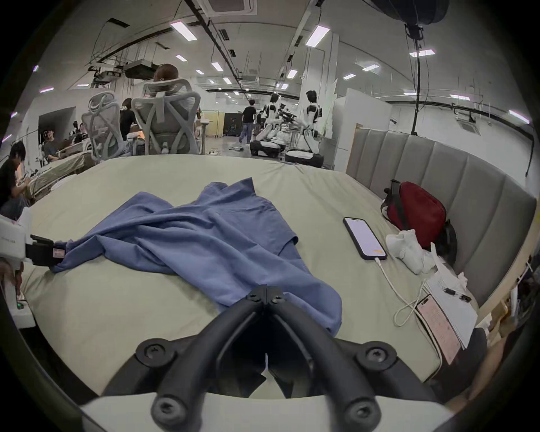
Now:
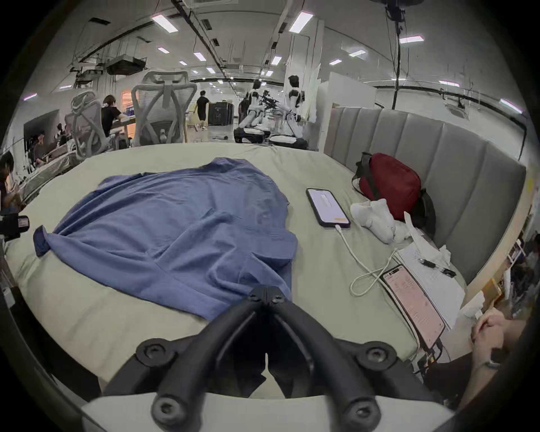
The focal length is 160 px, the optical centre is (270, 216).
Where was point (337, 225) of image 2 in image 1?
[376, 258]
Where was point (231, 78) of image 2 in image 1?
[247, 90]
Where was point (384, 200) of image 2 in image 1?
[413, 230]
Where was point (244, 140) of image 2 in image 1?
[260, 153]
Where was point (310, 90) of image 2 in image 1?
[326, 106]
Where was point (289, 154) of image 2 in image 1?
[316, 175]
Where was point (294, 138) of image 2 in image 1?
[311, 154]
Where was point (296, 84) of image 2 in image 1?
[314, 100]
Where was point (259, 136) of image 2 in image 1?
[275, 150]
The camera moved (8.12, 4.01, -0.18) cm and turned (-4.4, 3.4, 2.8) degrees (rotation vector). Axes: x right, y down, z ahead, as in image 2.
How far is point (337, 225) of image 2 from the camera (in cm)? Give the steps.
Same point in image 1: (376, 258)
Lens distortion: too large to triangulate
Estimated depth: about 32.1 cm
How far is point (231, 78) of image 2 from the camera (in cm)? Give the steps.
Same point in image 1: (247, 90)
Lens distortion: too large to triangulate
Estimated depth: about 519.2 cm
